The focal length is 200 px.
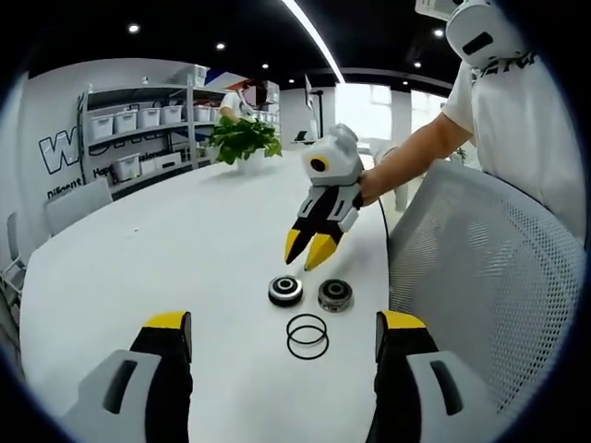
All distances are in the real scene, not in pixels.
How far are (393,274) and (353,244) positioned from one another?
0.095 metres

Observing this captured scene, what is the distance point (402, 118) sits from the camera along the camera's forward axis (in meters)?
3.961

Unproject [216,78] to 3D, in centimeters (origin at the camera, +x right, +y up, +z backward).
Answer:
(-137.2, 261.5, -258.7)

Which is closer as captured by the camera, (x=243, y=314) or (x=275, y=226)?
(x=243, y=314)

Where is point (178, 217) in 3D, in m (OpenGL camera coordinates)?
(-0.327, 0.022, -0.492)

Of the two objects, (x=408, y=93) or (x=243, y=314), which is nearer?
(x=243, y=314)

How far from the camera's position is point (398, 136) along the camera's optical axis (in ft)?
13.762

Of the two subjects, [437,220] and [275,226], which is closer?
[437,220]

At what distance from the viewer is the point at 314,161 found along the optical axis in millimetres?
256

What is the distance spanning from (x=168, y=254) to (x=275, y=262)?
8.65 inches

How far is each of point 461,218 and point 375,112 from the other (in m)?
5.290

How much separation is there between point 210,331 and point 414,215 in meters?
0.365

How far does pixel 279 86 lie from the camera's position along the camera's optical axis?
4309 mm

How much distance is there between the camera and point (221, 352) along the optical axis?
16.7 cm

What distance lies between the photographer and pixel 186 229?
0.425m

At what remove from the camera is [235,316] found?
21.5 centimetres

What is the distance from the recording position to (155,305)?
0.213 m

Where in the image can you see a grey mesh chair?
[462, 268]
